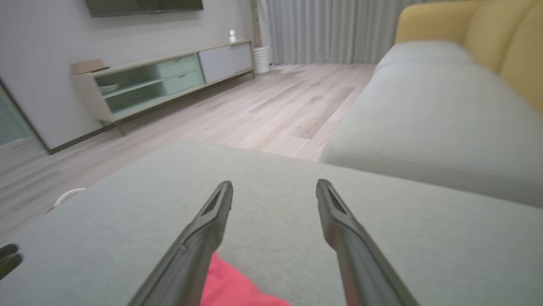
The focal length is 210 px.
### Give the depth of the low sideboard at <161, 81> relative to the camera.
188 centimeters

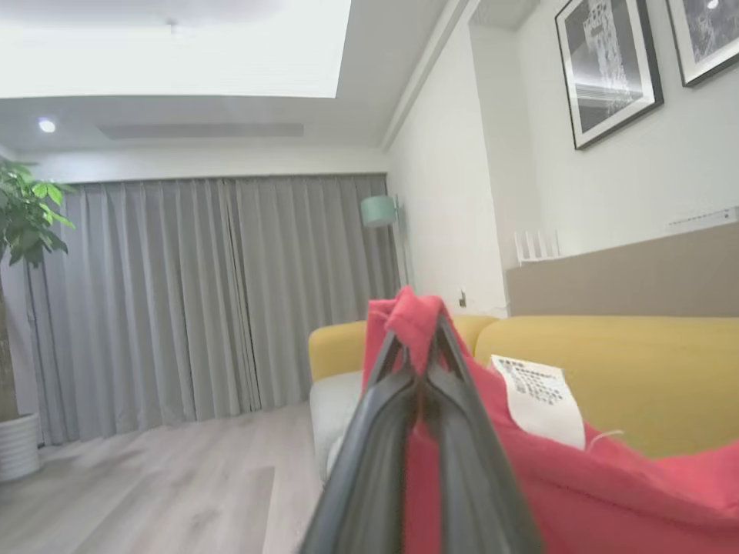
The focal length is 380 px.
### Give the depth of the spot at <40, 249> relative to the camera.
249 centimeters

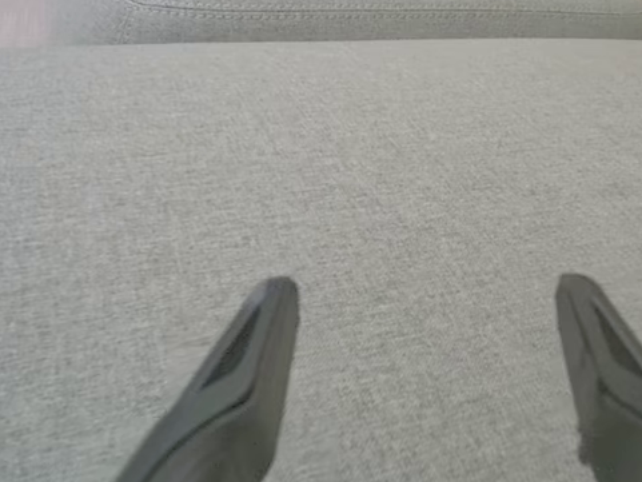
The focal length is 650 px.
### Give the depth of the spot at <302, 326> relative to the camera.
18 centimeters

